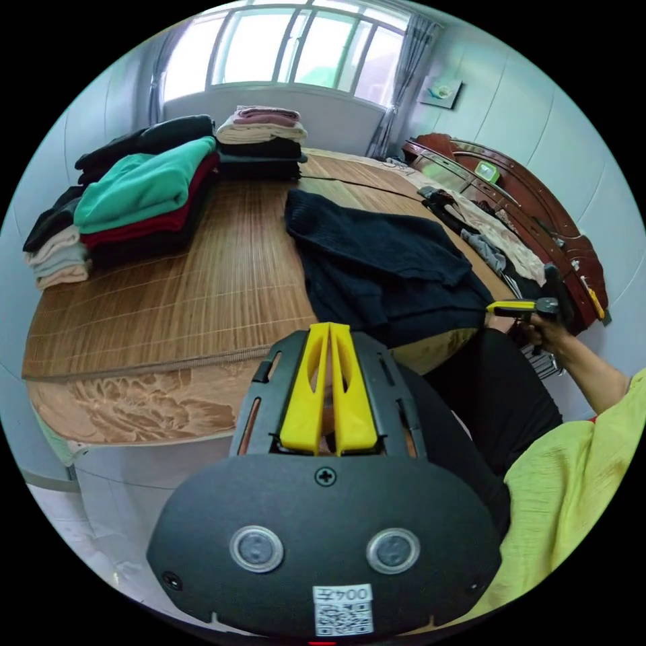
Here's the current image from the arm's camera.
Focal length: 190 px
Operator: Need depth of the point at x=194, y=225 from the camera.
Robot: 389 mm
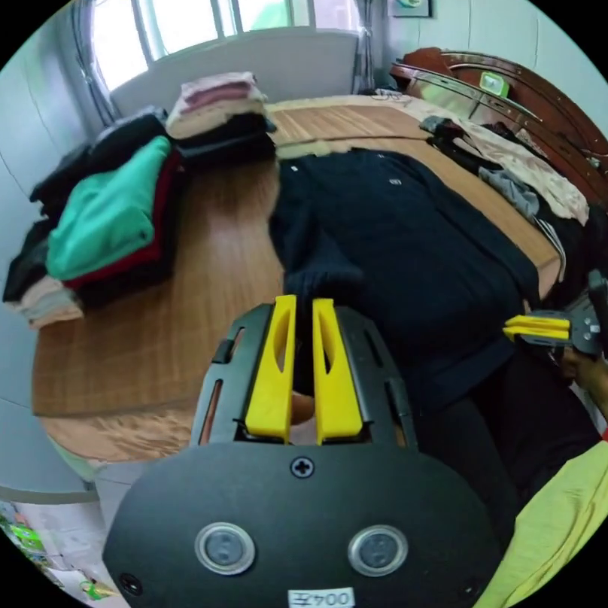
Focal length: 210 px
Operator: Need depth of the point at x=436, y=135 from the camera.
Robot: 769 mm
